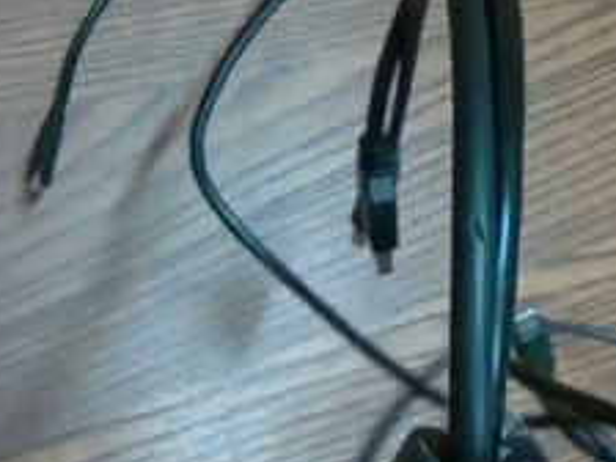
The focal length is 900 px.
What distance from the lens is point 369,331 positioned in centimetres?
38.3

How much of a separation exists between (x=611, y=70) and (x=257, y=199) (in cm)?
19.5

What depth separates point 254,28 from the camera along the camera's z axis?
1.310 feet

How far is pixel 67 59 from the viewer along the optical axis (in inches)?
14.96

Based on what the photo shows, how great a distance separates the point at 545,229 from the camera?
410mm

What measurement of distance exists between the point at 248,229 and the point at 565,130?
16.1 centimetres

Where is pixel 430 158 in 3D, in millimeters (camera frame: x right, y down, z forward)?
(56, -33, 406)

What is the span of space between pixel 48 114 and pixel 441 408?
19.9 centimetres

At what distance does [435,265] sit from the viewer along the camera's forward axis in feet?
1.299

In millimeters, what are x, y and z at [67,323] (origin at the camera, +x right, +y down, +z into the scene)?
(-87, 33, 360)

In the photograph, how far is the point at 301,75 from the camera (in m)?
0.400

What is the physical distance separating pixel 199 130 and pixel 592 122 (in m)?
0.190

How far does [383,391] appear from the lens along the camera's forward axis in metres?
0.379

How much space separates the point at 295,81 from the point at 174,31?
5.4cm

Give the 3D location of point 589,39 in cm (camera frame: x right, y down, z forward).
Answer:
(14.4, -9.8, 43.8)

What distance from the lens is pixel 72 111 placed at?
14.84 inches

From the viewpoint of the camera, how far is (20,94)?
1.228 feet
